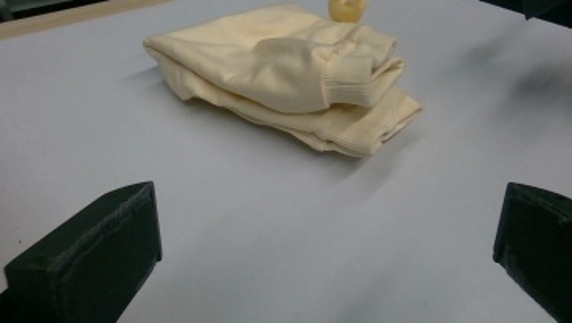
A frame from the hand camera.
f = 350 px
Query: how far away is the spot at pixel (263, 148) from the camera in this shot
Measure in cm. A rough figure will do.
Result: 26
Query: how far away is the spot at pixel (335, 300) from the camera in this shot
Measure in cm. A rough figure will do.
Result: 18
Query: how far away is the spot at pixel (457, 222) from the camera in this shot
Measure in cm. A rough figure will do.
Result: 22
Query: how far away is the spot at pixel (571, 127) from the camera in this shot
Measure in cm. A rough figure will do.
Result: 30
Query: how far away is the spot at pixel (376, 314) from the camera in this shot
Measure in cm. A rough figure will do.
Result: 17
Query: how far away is the spot at pixel (268, 97) from the camera in this shot
Measure in cm. A rough figure will do.
Result: 23
